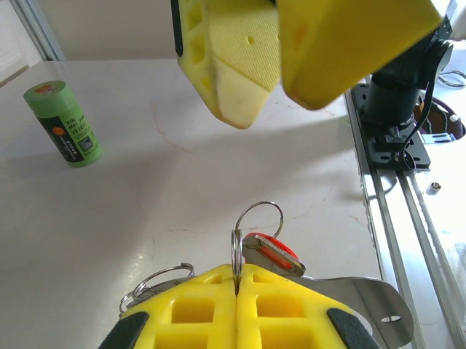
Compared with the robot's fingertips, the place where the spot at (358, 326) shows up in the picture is lower.
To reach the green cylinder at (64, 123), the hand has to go left.
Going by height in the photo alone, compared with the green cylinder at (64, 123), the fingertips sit lower.
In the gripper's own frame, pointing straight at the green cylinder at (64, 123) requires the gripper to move down.
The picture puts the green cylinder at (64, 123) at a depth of 13.8 inches.
